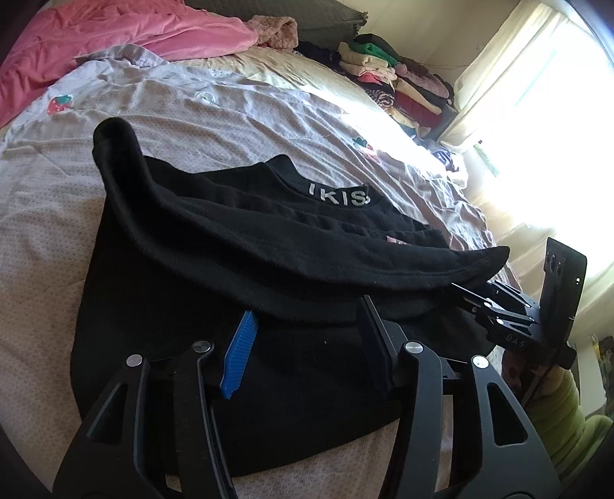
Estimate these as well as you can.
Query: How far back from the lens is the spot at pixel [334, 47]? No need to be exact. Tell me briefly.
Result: From the viewpoint of this photo, the spot at pixel [334, 47] is 1.4 meters away.
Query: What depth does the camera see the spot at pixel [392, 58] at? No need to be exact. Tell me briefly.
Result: Along the camera's viewing axis, the spot at pixel [392, 58] is 1.3 meters out.
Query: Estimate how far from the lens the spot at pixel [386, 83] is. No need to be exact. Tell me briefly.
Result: The spot at pixel [386, 83] has a depth from the camera of 1.3 meters.
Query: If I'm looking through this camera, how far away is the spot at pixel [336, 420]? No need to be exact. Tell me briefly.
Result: Measured from the camera, the spot at pixel [336, 420] is 0.1 meters away.
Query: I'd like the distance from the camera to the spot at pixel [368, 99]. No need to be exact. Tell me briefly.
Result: Looking through the camera, the spot at pixel [368, 99] is about 1.0 meters away.
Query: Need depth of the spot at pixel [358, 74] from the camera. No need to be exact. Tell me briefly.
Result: Along the camera's viewing axis, the spot at pixel [358, 74] is 1.3 meters out.
